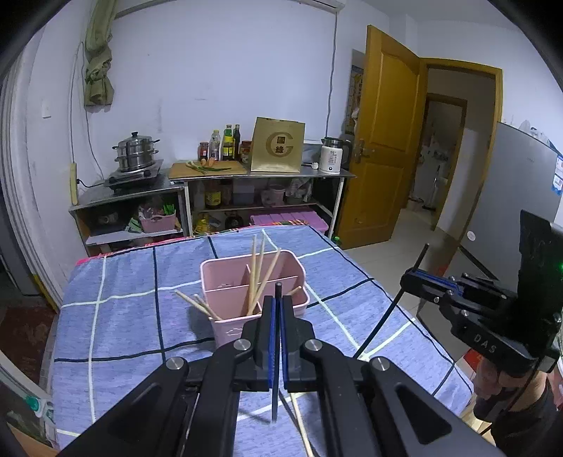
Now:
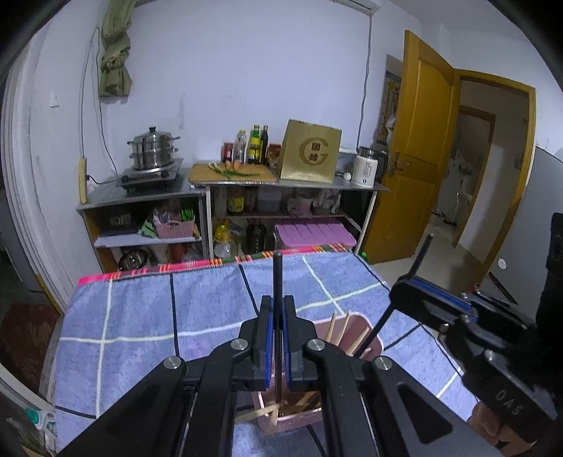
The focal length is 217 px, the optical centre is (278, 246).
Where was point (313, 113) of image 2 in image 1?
[282, 110]
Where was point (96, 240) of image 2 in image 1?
[87, 239]
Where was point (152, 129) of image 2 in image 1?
[134, 134]
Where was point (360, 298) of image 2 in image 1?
[311, 259]
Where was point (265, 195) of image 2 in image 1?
[239, 189]
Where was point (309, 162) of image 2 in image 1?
[276, 155]
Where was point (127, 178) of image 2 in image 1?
[113, 179]
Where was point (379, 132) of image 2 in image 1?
[347, 123]
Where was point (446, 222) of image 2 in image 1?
[425, 208]
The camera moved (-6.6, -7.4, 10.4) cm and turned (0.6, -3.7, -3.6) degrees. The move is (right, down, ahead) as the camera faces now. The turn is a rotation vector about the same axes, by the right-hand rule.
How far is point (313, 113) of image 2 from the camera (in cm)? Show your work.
Match in image 1: (282, 110)
Lens distortion: too large to triangulate
Estimated depth ≈ 131.4 cm
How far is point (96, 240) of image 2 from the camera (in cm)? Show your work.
Match in image 1: (87, 239)
Lens distortion: too large to triangulate
Estimated depth ≈ 93.3 cm
